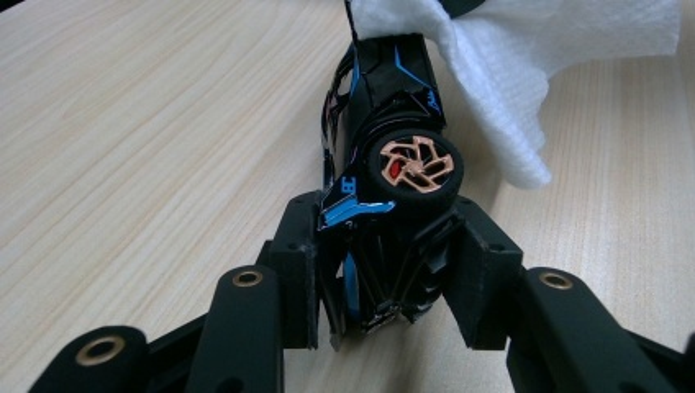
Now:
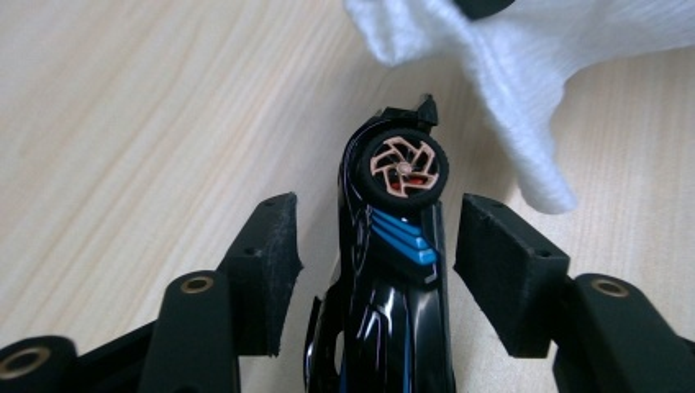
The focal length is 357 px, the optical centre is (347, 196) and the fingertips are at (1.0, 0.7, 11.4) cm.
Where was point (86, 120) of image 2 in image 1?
[124, 95]
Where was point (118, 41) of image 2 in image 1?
[165, 45]
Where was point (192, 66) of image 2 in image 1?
[223, 62]
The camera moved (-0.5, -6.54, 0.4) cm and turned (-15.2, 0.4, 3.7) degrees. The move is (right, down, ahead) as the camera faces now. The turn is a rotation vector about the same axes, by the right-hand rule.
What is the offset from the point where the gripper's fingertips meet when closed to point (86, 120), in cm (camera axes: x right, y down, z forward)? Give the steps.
In image 1: (124, 95)
Lens distortion: small
Corrected for the turn = (124, 95) rotated by (15.2, -0.4, -3.7) degrees = (84, -2)
Parallax in y = -2 − 120 = -122 px
Pixels from centre = -2 − 196 = -198 px
Depth = (focal length × move down − pixels from centre × move ahead) / parallax = (357 × (-6.54) − (-198) × 0.4) / (-122) = (-2334.78 − (-79.2)) / (-122) = -2255.58 / (-122) = 18.5 cm
Right of the camera ≈ -13.7 cm
Down from the camera ≈ -4.0 cm
From the fingertips = (right, down, depth) − fingertips = (-13.7, -4.0, 18.5) − (1.0, 0.7, 11.4) = (-14.7, -4.7, 7.1) cm
Would closing now pinch that exact spot? no
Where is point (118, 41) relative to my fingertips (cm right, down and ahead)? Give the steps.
In image 1: (165, 45)
Lens distortion: small
Corrected for the turn = (165, 45) rotated by (15.2, -0.4, -3.7) degrees = (117, -70)
Parallax in y = -70 − 41 = -111 px
Pixels from centre = -70 − 196 = -266 px
Depth = (focal length × move down − pixels from centre × move ahead) / parallax = (357 × (-6.54) − (-266) × 0.4) / (-111) = (-2334.78 − (-106.4)) / (-111) = -2228.38 / (-111) = 20.1 cm
Right of the camera ≈ -13.1 cm
Down from the camera ≈ -8.8 cm
From the fingertips = (right, down, depth) − fingertips = (-13.1, -8.8, 20.1) − (1.0, 0.7, 11.4) = (-14.1, -9.5, 8.7) cm
Would closing now pinch that exact spot? no
